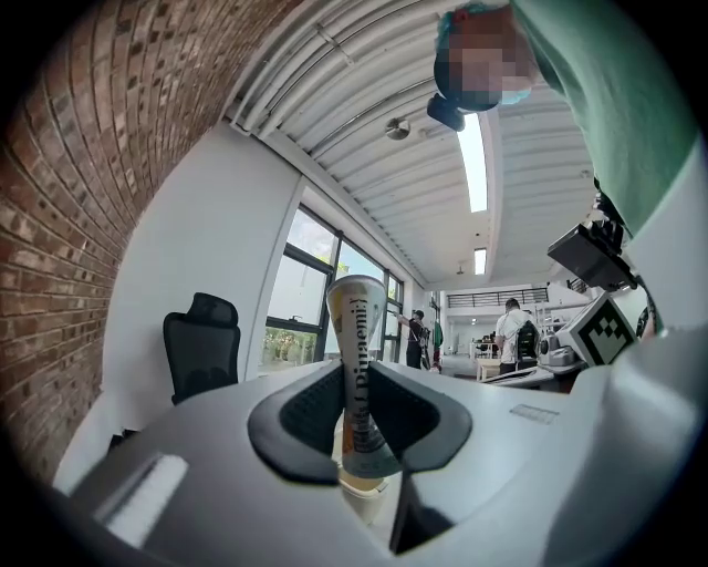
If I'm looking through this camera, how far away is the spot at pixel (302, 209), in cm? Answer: It's about 205cm away.
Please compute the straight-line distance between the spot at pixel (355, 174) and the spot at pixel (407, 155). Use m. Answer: Estimated: 0.65m.
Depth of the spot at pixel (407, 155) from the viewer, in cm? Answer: Estimated at 150cm.
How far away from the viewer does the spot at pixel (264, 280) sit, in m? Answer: 1.31m or so.
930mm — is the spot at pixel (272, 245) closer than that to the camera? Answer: nope
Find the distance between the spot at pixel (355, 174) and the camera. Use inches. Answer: It's about 73in away.
